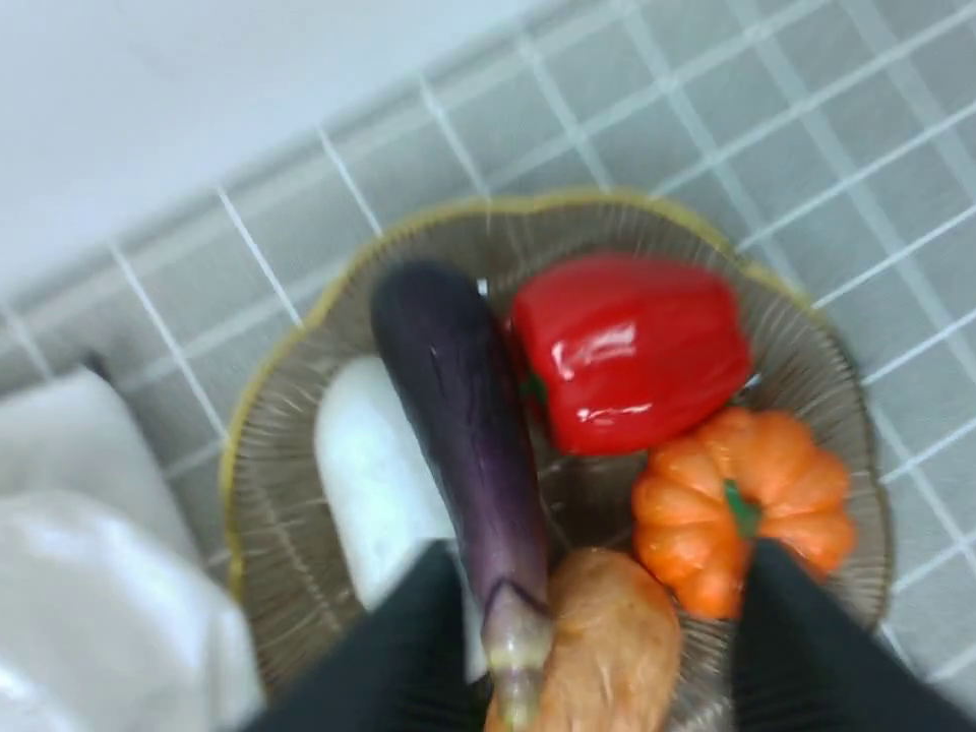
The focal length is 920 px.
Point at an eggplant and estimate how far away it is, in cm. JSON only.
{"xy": [440, 344], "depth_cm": 31.0}
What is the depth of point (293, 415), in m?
0.336
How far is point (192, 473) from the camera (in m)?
0.365
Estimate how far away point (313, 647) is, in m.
0.328
